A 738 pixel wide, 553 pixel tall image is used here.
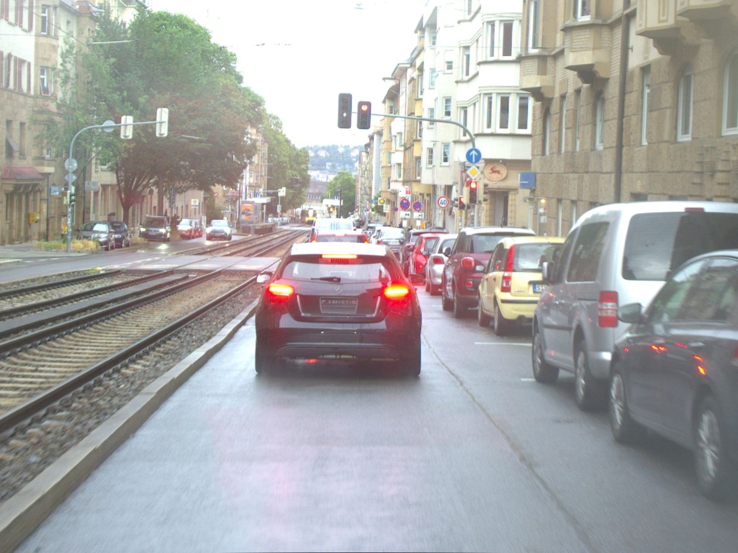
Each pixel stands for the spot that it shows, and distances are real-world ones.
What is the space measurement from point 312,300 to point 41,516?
8.10m

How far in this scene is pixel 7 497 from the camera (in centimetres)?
904

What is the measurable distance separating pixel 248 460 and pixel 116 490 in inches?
53.2

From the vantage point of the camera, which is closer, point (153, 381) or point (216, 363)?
point (153, 381)

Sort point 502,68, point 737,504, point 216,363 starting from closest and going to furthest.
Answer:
point 737,504
point 216,363
point 502,68

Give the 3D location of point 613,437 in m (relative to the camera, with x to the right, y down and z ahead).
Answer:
(2.00, 1.30, 12.93)

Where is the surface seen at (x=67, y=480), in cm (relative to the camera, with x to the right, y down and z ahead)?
(-177, 119, 926)

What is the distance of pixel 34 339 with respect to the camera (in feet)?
65.4

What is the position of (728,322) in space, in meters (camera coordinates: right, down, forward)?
(2.02, 0.26, 8.93)

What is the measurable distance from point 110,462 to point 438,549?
310 centimetres

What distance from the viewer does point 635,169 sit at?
37622 mm

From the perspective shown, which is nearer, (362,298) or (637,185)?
(362,298)

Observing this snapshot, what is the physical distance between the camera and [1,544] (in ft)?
24.5

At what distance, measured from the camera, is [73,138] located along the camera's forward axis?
2937 inches

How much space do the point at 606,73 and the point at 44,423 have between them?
3183 cm

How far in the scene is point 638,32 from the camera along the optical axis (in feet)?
123

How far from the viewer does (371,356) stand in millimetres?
15935

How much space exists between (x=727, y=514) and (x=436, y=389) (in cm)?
715

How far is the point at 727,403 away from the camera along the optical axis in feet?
30.7

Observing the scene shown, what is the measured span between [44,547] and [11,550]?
0.49 meters

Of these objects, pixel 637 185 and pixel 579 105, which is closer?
pixel 637 185

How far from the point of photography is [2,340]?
66.8 feet

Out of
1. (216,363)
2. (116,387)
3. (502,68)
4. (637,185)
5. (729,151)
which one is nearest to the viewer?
(116,387)
